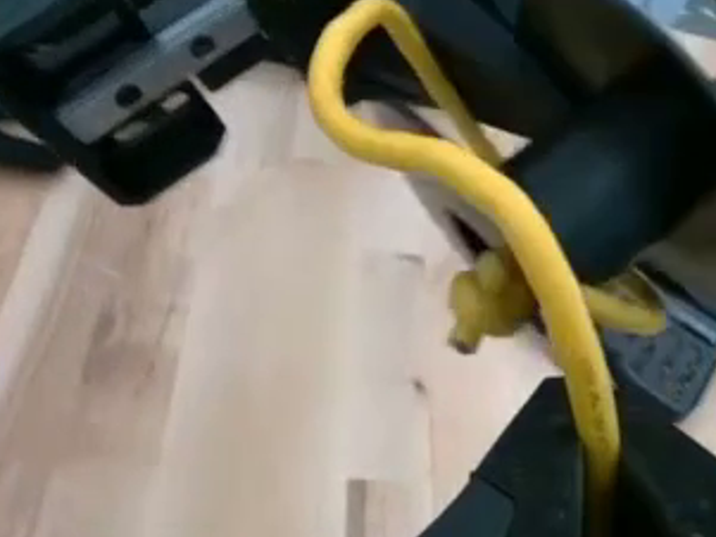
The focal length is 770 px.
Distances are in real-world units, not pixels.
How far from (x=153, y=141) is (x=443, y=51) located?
9.0 cm

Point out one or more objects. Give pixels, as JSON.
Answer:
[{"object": "small knot", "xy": [486, 298]}, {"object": "yellow cord", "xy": [586, 412]}]

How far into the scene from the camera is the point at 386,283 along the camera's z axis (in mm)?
482

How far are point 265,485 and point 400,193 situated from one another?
22.5 cm

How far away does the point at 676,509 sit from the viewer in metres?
0.066

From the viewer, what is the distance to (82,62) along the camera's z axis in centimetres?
18.8

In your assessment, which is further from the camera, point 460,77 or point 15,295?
point 15,295

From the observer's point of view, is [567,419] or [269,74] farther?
[269,74]

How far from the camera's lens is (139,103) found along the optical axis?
19.3cm

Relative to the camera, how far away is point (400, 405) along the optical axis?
430 mm

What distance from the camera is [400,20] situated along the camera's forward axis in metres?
0.149

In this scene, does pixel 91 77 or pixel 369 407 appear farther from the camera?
pixel 369 407

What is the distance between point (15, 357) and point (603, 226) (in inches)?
14.28

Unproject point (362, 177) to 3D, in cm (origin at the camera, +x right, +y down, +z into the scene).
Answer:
(0.6, -6.2, 53.8)

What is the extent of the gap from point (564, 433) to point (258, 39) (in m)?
0.144

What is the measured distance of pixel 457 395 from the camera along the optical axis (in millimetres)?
438

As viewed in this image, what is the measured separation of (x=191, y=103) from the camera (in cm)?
21.2

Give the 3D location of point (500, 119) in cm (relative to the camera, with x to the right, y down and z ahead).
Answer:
(3.0, -3.1, 15.8)
